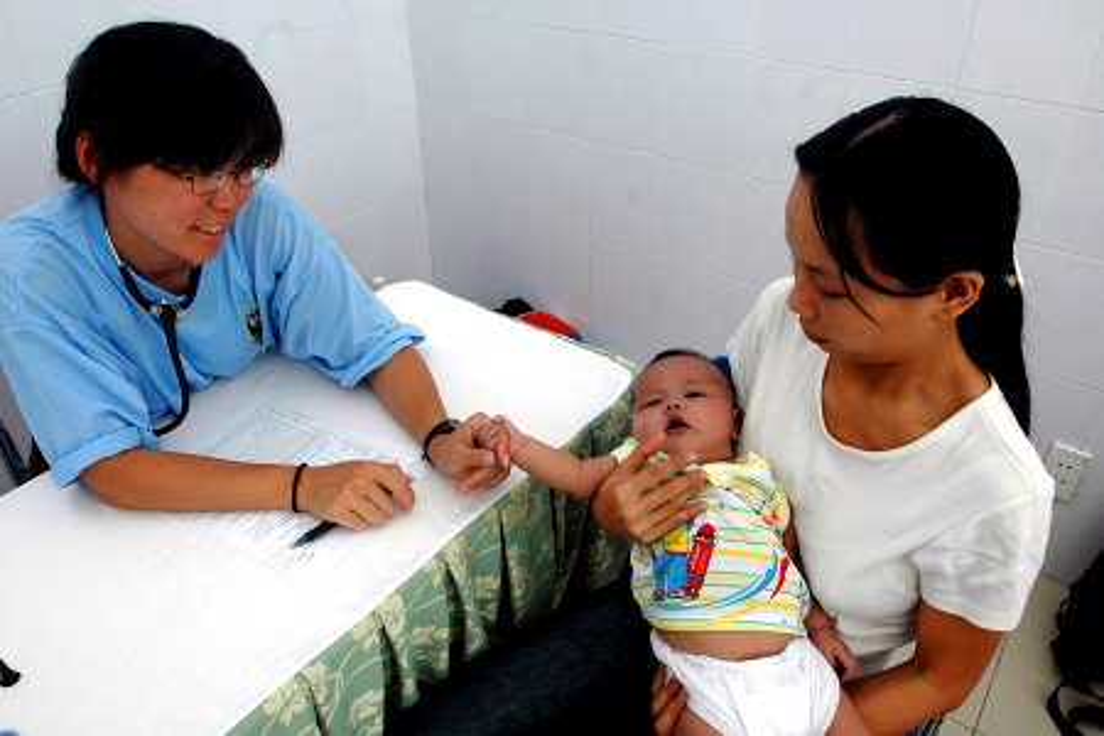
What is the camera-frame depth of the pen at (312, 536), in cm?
107.3
